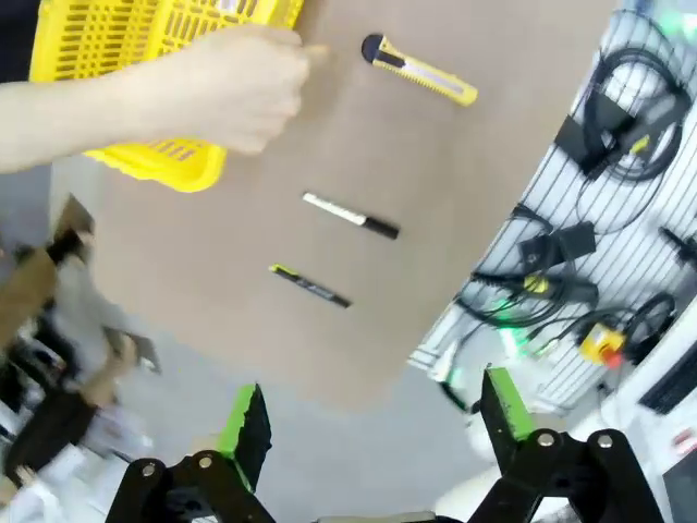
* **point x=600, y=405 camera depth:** 29.2 in
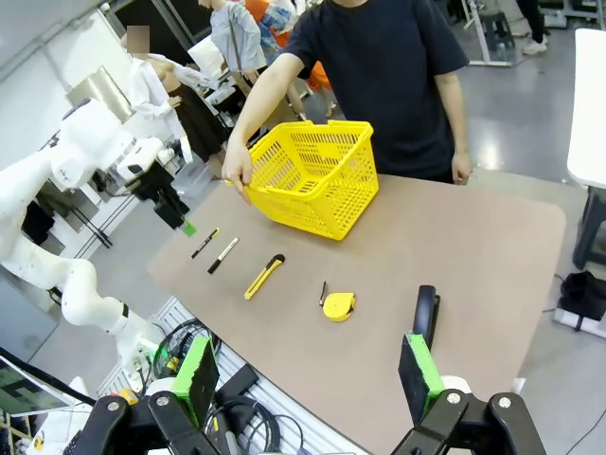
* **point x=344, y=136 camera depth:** 32.6 in
